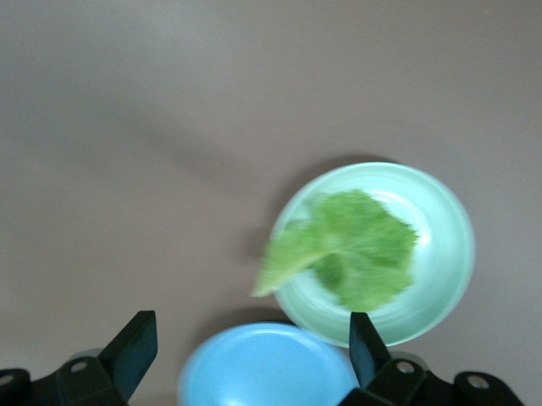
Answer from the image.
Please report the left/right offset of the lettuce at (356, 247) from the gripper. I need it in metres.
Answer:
0.094 m to the right.
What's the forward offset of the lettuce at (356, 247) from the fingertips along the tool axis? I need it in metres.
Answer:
0.167 m.
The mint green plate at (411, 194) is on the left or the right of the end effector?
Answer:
Right.
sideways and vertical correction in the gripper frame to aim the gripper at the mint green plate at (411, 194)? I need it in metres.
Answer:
0.146 m to the right; 0.060 m up.
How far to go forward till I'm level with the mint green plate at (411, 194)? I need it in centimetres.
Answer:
16.6 cm.
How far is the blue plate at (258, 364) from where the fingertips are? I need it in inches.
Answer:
9.7 in.
